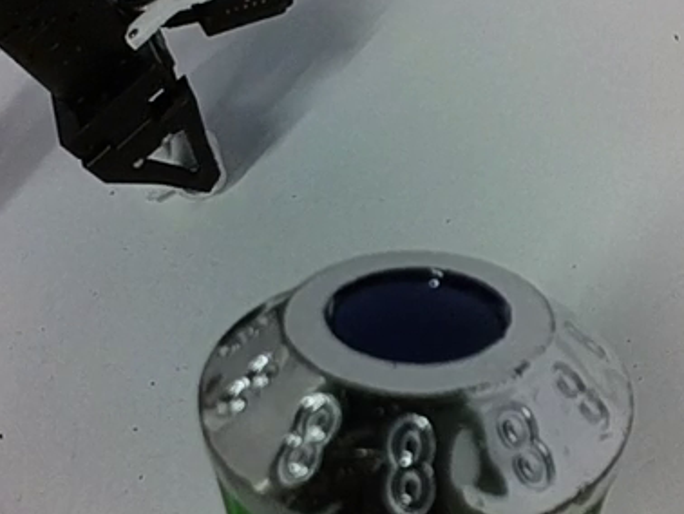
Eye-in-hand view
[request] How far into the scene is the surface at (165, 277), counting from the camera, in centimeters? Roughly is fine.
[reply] ~37 cm.
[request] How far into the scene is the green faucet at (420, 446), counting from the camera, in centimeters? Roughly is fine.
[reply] ~5 cm.
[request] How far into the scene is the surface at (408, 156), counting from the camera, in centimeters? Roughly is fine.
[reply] ~36 cm.
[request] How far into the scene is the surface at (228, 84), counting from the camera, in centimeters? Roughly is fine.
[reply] ~45 cm.
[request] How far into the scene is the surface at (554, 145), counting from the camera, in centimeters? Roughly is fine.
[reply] ~34 cm.
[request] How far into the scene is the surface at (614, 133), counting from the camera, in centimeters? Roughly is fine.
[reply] ~33 cm.
